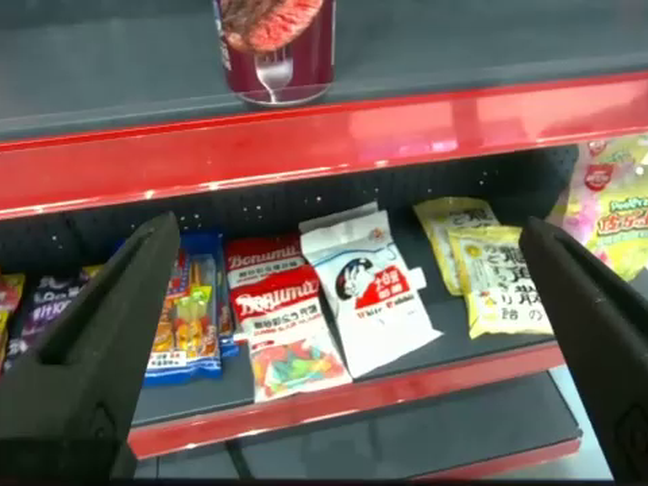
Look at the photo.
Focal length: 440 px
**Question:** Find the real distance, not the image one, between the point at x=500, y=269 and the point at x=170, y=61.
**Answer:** Approximately 55.6 centimeters.

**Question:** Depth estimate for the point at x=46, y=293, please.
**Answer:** That's 64.8 centimeters.

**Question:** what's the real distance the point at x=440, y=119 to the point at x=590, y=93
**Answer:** Looks like 9.8 centimeters.

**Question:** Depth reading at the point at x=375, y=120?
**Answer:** About 25.1 centimeters from the camera.

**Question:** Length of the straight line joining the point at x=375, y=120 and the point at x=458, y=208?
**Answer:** I'd say 55.1 centimeters.

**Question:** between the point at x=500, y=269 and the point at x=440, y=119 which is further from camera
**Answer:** My answer is the point at x=500, y=269.

